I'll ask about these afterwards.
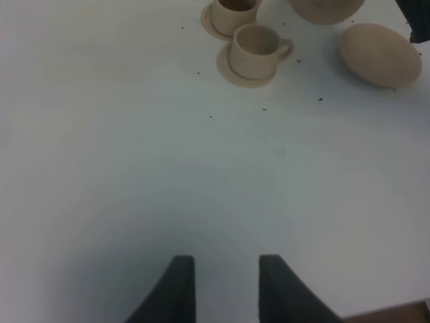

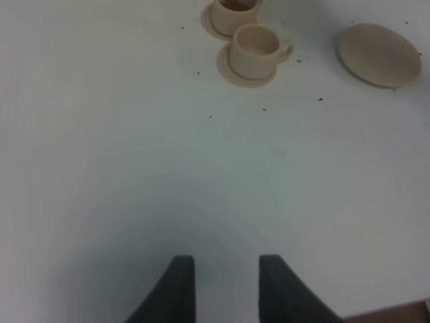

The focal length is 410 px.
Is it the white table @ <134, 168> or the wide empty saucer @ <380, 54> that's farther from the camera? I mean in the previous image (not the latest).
the wide empty saucer

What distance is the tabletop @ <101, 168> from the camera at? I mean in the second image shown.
14.8 inches

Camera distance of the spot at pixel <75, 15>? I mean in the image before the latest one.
18.6 inches

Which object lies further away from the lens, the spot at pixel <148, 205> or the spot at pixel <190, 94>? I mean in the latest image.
the spot at pixel <190, 94>

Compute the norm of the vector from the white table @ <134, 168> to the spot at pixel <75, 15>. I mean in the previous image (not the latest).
8.4 inches

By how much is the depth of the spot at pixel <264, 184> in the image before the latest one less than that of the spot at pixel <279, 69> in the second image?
3.2 inches

